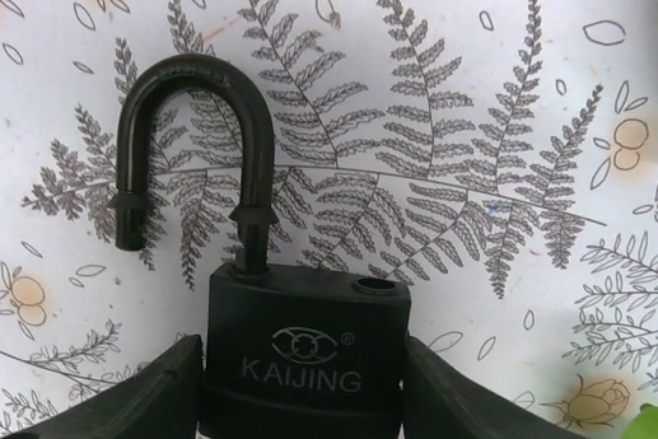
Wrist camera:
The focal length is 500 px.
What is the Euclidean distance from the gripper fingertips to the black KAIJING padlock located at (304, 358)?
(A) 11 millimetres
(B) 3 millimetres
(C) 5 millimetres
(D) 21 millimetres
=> D
